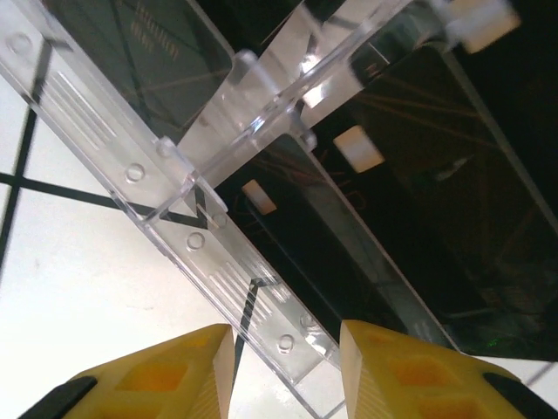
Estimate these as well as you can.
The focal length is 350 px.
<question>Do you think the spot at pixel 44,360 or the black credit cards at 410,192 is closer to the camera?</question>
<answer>The black credit cards at 410,192 is closest.</answer>
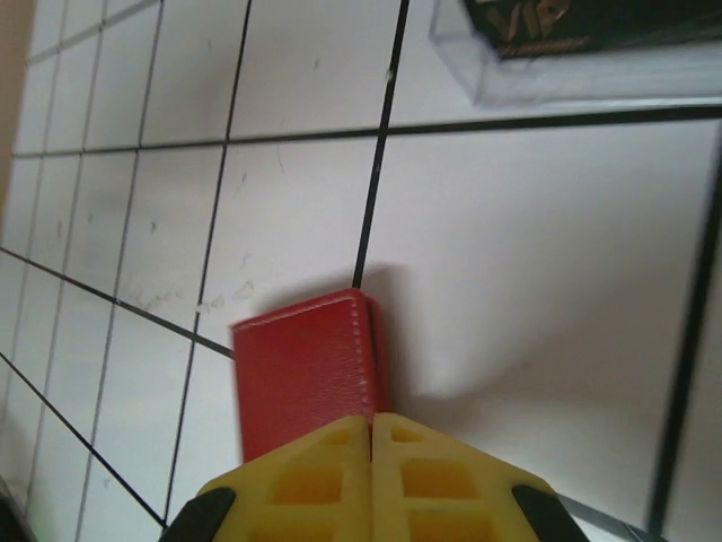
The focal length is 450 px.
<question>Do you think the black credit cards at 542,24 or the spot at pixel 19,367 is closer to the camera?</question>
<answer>The black credit cards at 542,24 is closest.</answer>
